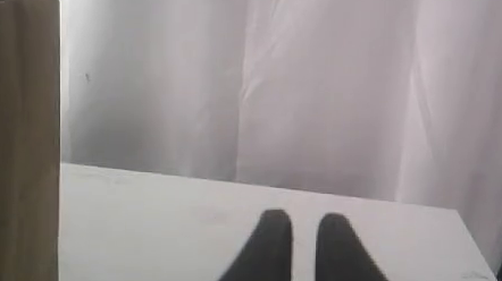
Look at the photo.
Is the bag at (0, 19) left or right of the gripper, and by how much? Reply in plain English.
Around 165 mm to the left.
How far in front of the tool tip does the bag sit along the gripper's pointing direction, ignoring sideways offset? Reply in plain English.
Looks like 207 mm.
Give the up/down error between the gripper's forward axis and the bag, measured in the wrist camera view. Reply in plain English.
Estimate: 7 mm up.
